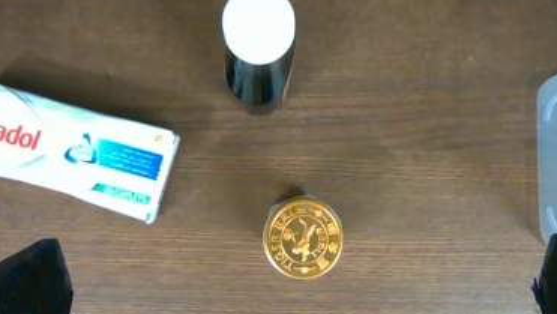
Q: Toward the gold round lid in the image: is the white cap @ [258, 12] moved up or down?
1. up 2. down
A: 2
Q: Is the gold round lid broader than 1.7 cm?
1. Yes 2. No
A: 1
